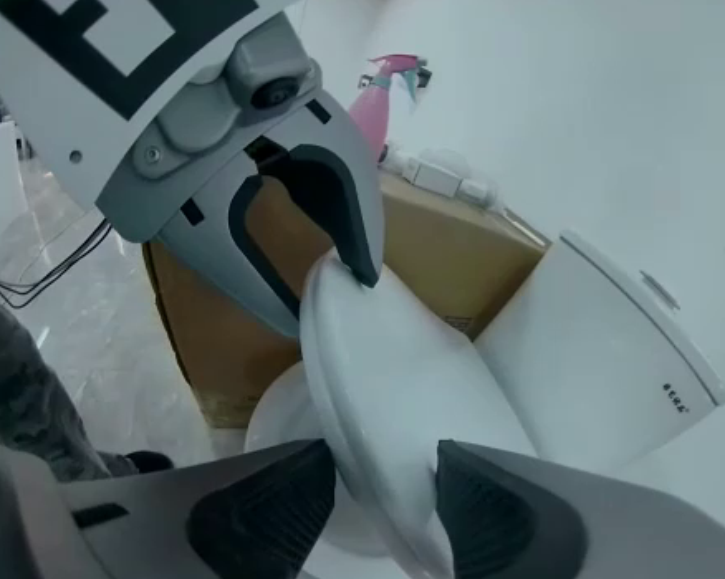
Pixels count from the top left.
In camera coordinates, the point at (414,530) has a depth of 2.7 in.
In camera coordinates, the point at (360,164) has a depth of 5.1 in.
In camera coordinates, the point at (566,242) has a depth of 13.7 in.
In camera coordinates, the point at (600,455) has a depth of 8.8 in.
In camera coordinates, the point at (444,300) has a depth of 18.0 in.
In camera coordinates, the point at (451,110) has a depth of 41.8 in.
